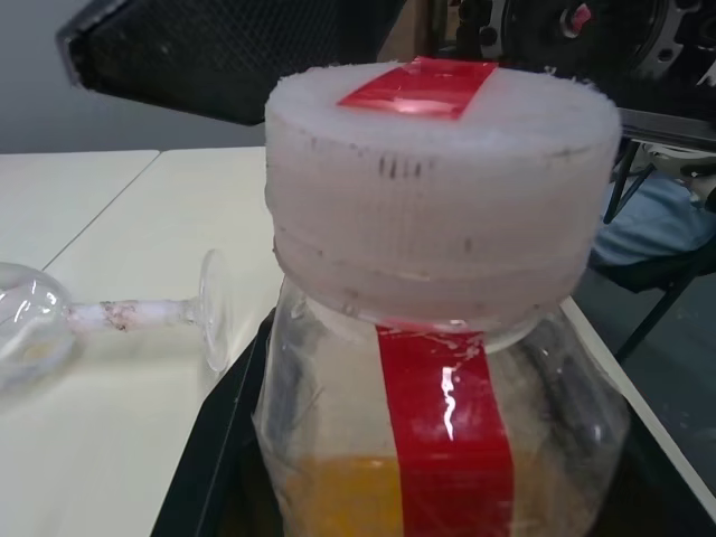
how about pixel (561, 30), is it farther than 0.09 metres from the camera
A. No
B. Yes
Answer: B
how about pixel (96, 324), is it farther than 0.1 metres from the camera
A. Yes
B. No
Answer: A
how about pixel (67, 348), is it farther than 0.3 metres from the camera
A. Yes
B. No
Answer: B
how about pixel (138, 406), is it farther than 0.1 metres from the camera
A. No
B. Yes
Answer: B
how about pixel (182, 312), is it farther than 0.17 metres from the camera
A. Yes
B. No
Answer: A
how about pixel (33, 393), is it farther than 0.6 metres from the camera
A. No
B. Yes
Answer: A
